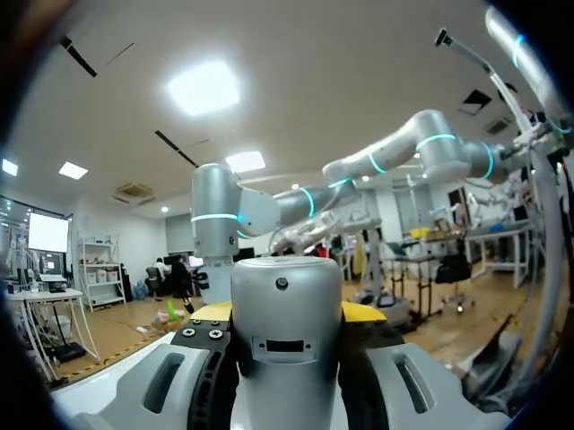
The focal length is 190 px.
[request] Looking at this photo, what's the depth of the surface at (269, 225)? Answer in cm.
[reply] 43.3 centimeters.
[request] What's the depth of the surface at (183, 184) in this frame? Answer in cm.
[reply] 349.8 centimeters.
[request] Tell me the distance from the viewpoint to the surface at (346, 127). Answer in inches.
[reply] 98.9 inches.
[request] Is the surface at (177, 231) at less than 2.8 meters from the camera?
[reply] No.
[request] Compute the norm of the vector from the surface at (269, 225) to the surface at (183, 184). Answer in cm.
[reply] 387.2 centimeters.
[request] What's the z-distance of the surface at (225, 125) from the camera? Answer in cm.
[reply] 213.1 centimeters.
